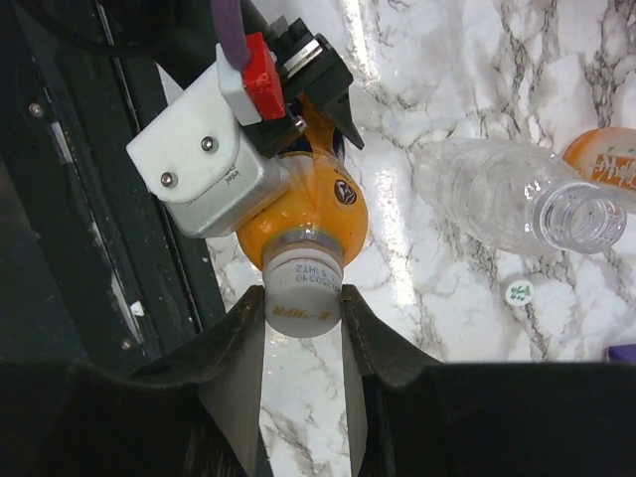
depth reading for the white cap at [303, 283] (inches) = 5.4
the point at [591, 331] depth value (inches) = 16.1
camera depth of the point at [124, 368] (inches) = 16.5
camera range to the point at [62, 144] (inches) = 13.8
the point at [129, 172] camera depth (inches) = 14.2
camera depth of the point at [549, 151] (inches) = 7.8
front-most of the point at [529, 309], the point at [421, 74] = point at [421, 74]
